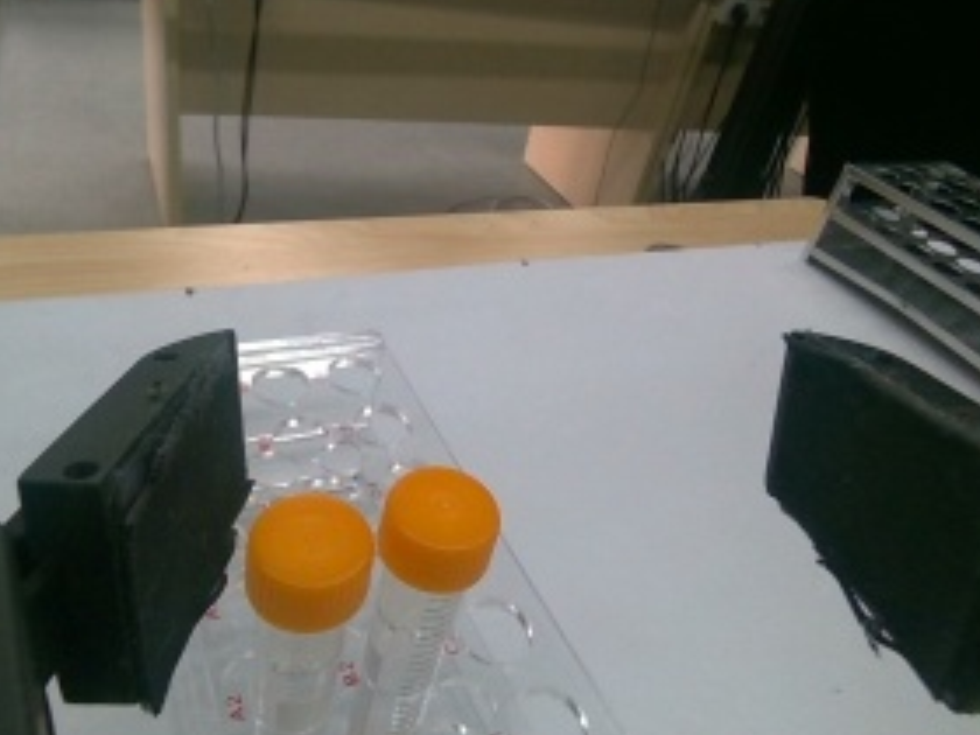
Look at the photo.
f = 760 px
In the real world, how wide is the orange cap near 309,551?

19 mm

